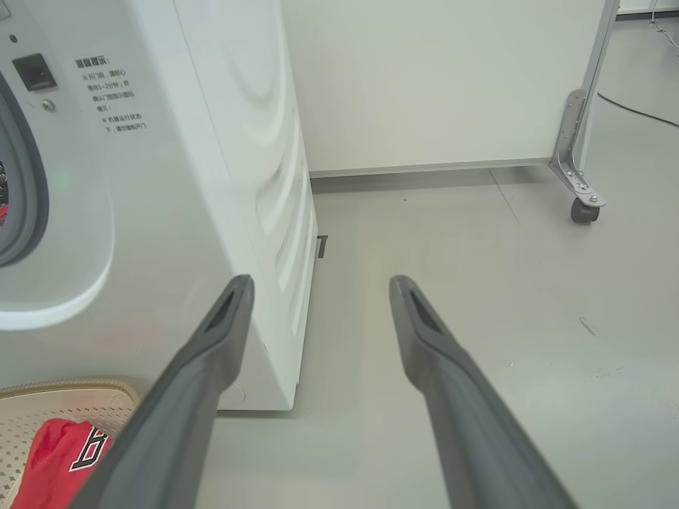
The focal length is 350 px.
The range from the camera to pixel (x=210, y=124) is 25.6cm.
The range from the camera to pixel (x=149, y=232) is 25.3cm.
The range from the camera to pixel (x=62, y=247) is 28.6cm.
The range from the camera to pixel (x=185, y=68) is 22.2cm.
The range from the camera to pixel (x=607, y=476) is 38.2cm.
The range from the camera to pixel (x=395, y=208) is 84.5cm.
